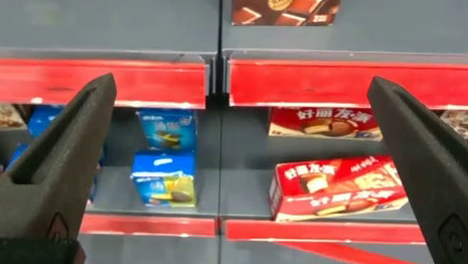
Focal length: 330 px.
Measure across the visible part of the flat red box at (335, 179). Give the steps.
Real size ≈ 9.9 cm
Endpoints: (333, 159), (339, 214)
Apparent size = √((339 - 333)² + (214 - 159)²) = 55 px
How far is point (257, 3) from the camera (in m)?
0.288
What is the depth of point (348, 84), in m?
0.294
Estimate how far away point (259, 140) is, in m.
0.684
